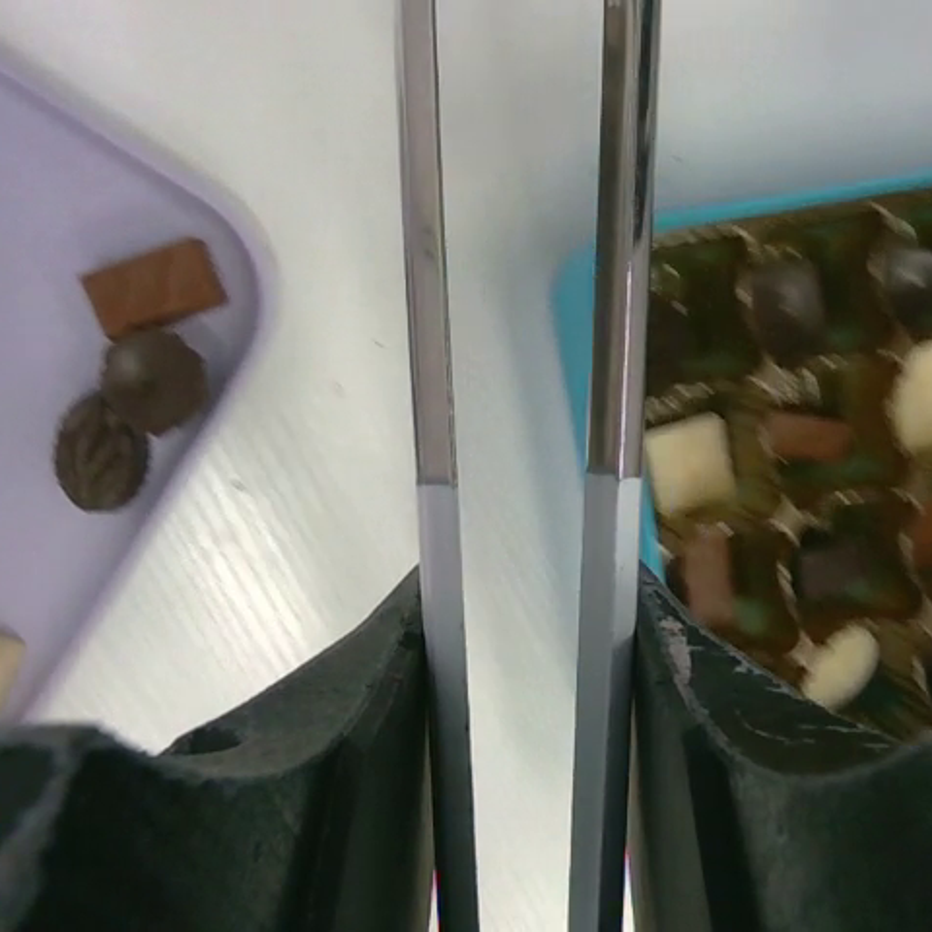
length the brown bar at (150, 290) please
[1] 1 cm [2] 7 cm [3] 3 cm [4] 2 cm
[3] 3 cm
From this photo, how wide is the dark oval chocolate at (103, 457)?
[1] 6 cm [2] 3 cm
[2] 3 cm
Give me the width of the brown bar at (150, 290), please. A rough figure will do.
2 cm
